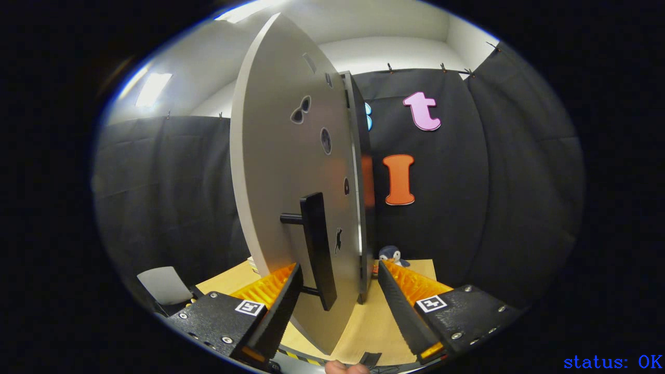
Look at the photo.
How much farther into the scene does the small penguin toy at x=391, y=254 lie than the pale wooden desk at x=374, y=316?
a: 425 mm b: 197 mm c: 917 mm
b: 197 mm
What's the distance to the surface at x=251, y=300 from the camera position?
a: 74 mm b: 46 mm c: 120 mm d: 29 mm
a: 74 mm
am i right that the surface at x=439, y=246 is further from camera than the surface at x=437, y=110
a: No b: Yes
b: Yes
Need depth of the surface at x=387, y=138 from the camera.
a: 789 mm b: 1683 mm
a: 789 mm
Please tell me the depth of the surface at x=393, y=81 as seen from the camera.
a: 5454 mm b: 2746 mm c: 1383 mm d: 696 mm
d: 696 mm
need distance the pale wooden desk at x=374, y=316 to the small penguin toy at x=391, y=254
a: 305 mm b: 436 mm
a: 305 mm
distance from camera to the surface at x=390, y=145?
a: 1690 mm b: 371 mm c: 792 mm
c: 792 mm
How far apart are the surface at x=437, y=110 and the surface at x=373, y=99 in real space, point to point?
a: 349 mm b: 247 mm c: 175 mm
a: 349 mm
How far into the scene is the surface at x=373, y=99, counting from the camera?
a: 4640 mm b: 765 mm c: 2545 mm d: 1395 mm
b: 765 mm
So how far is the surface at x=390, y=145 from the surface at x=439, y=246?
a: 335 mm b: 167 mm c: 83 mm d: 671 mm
d: 671 mm
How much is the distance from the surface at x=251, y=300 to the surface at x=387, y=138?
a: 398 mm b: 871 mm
b: 871 mm
